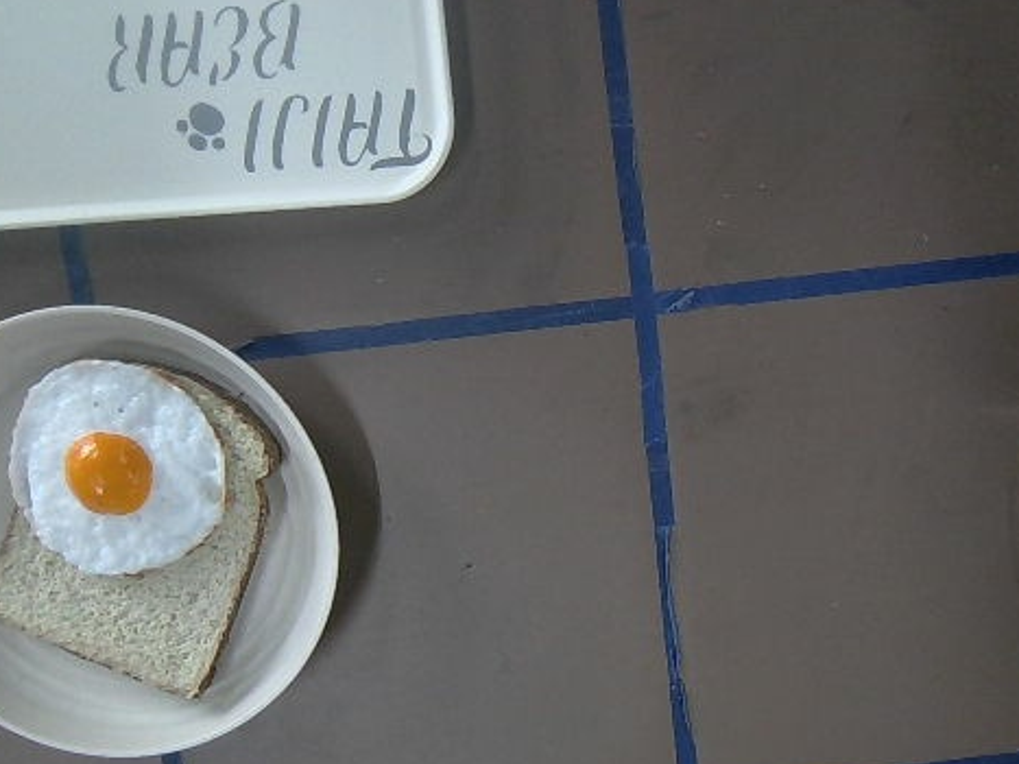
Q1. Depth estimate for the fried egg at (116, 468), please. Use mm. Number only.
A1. 427

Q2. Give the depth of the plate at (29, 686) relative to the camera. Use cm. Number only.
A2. 45.9

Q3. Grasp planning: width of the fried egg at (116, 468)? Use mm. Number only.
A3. 91

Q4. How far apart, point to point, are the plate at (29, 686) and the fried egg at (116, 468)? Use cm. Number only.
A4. 11.7

